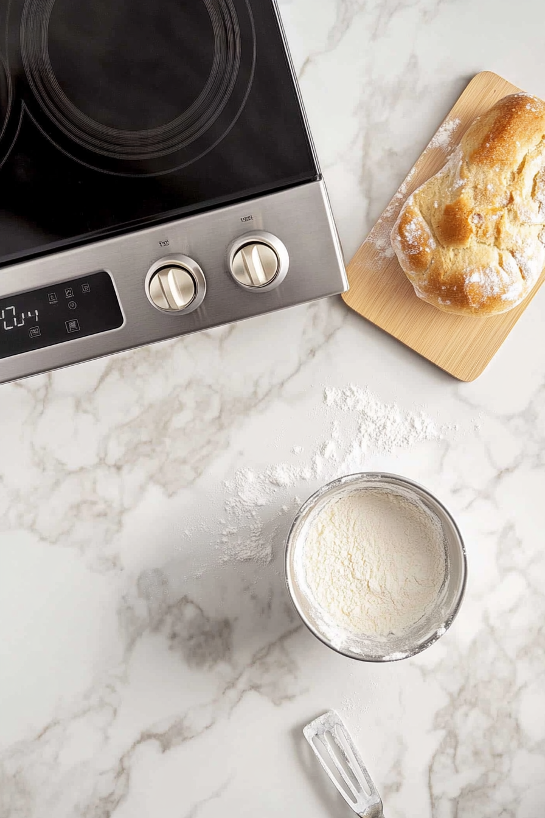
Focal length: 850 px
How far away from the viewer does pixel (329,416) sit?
0.781 m.
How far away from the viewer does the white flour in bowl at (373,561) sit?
0.738 m.
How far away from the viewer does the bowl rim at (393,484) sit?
0.713 m.
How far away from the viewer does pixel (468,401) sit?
0.773 m.
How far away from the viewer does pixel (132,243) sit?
0.602 m.
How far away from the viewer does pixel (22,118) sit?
0.608 m.
